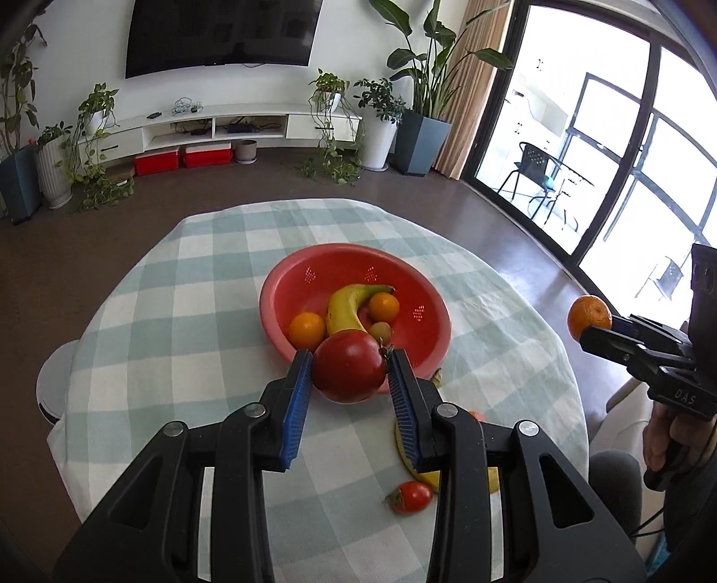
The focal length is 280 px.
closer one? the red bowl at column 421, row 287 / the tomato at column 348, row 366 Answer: The tomato.
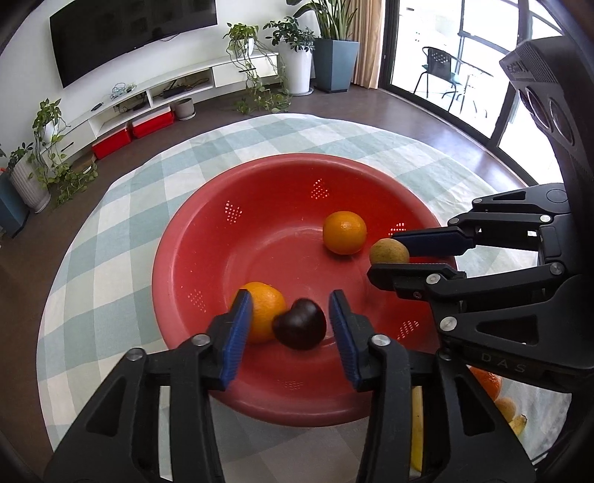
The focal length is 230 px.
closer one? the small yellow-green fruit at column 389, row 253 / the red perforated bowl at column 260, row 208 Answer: The small yellow-green fruit.
